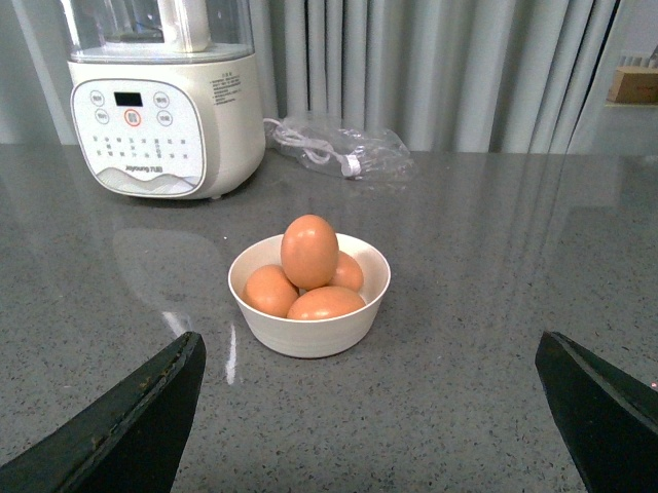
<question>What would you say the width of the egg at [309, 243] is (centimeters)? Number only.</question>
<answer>4.0</answer>
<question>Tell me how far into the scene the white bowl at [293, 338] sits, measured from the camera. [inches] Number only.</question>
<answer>10.6</answer>
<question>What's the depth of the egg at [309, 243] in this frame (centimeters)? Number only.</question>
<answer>28.2</answer>
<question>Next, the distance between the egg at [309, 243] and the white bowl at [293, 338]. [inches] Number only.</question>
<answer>2.5</answer>
